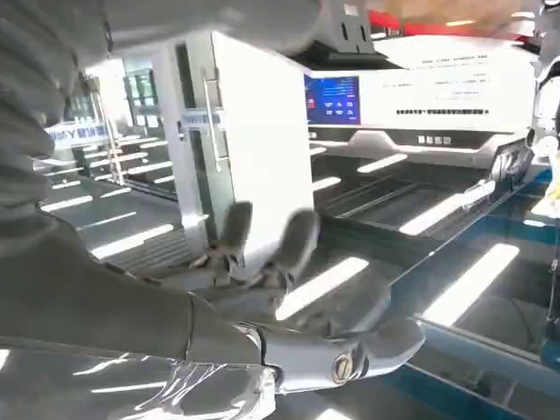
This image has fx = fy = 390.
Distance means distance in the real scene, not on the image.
Query: How far off is point (x=498, y=60) from point (x=554, y=118)? Roughly is fine. Use a full sentence.
Result: Taking depth into account, point (x=554, y=118) and point (x=498, y=60) are 17 feet apart.
Query: Figure out whether point (x=498, y=60) or point (x=397, y=33) is nearer the camera. Use a full sentence.
Result: Between point (x=498, y=60) and point (x=397, y=33), the nearer to the camera turns out to be point (x=397, y=33).
Query: From the camera's viewpoint, is point (x=307, y=54) closer in than point (x=554, y=118)? Write 1 for yes and 0 for no.
Result: 1
Query: Find the depth of point (x=394, y=22). Roughly is fine. Tell me briefly.
Result: Point (x=394, y=22) sits 5 feet from the camera.
